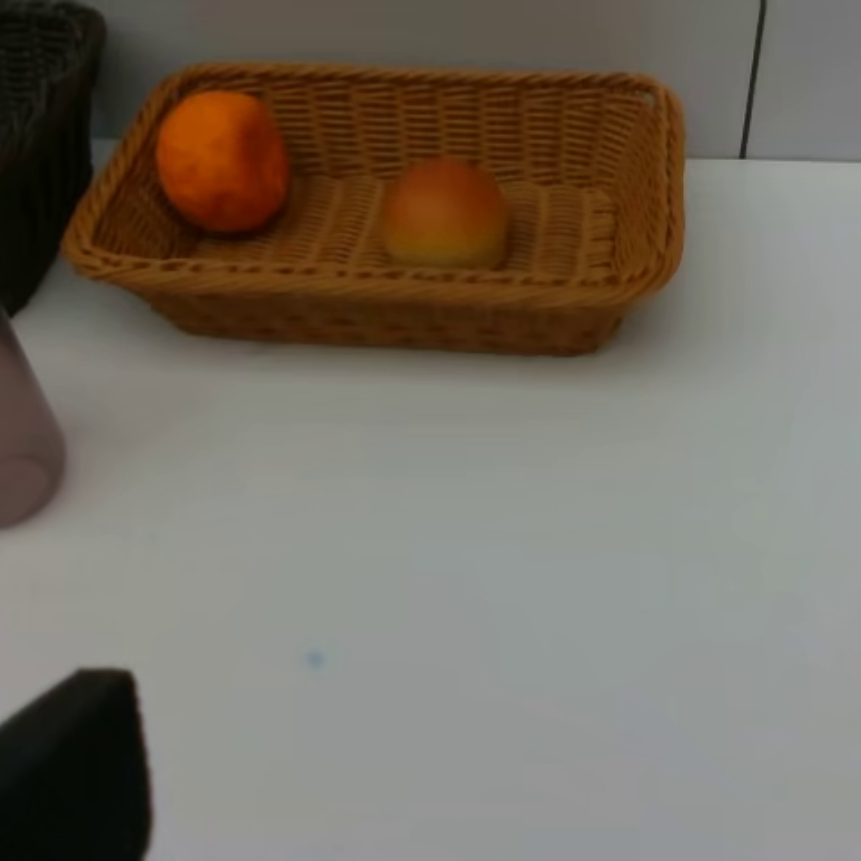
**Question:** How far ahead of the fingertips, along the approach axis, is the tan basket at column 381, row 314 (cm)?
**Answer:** 39.9

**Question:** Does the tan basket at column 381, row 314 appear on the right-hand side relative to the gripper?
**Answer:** no

